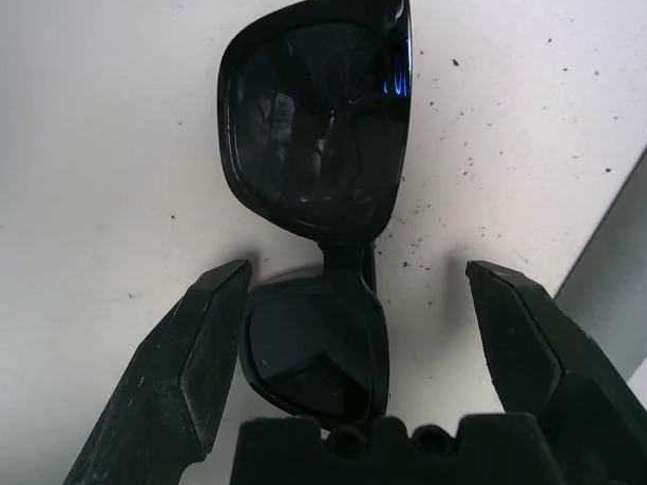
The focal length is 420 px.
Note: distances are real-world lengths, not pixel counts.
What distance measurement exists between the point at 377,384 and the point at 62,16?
147 millimetres

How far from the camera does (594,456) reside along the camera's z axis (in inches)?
2.93

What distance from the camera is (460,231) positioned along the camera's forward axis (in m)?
0.15

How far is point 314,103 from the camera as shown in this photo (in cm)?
11.2

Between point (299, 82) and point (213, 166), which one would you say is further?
point (213, 166)

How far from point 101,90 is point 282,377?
0.11 meters

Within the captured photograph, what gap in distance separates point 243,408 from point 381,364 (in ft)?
0.20

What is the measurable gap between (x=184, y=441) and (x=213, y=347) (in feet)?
0.07

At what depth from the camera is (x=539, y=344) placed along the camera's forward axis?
0.289ft

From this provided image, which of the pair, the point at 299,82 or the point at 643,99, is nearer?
the point at 299,82

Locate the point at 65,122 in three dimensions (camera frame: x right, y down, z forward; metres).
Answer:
(-0.079, -0.037, 0.125)

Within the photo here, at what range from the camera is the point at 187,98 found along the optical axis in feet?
0.41

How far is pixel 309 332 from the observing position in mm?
137

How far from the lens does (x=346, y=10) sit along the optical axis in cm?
10.4

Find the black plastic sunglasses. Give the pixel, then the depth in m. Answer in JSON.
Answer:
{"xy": [310, 137], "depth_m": 0.115}

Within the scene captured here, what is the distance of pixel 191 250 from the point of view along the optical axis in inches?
5.73

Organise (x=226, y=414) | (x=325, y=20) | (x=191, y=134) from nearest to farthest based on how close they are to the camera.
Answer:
(x=325, y=20) → (x=191, y=134) → (x=226, y=414)

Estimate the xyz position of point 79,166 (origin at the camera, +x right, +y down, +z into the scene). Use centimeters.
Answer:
(-7.8, -2.4, 13.1)
